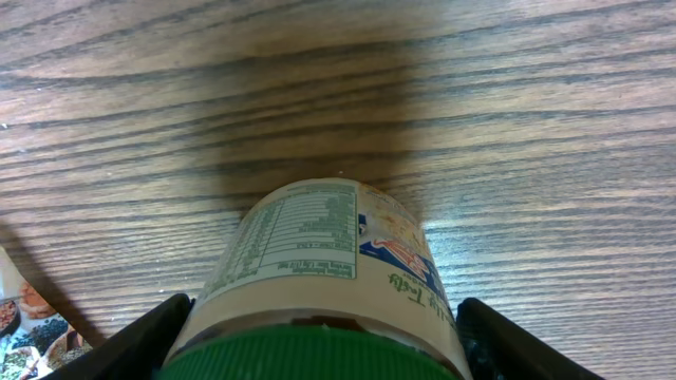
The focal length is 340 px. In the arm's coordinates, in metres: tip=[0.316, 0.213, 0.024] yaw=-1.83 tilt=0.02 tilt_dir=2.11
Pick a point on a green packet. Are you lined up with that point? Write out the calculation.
Green packet: pixel (43, 343)
Spot straight below the gripper: (336, 249)
Gap right in the picture ≈ -0.108 m
Gap up in the picture ≈ -0.035 m
Picture right, in the arm's axes = (cos(yaw), sin(yaw)) = (cos(-1.83), sin(-1.83)) = (-0.256, -0.967)
Picture up, in the arm's axes = (-sin(yaw), cos(yaw)) = (0.967, -0.256)
Move = gap right × picture right + gap up × picture up = -0.108 × (-0.256, -0.967) + (-0.035) × (0.967, -0.256) = (-0.006, 0.113) m
Goal = tip + move = (0.316, 0.213) + (-0.006, 0.113) = (0.310, 0.326) m
Length of the move = √((-0.006)² + 0.113²) = 0.113 m
Lined up (within 0.02 m)? 0.113 ≥ 0.02, so no
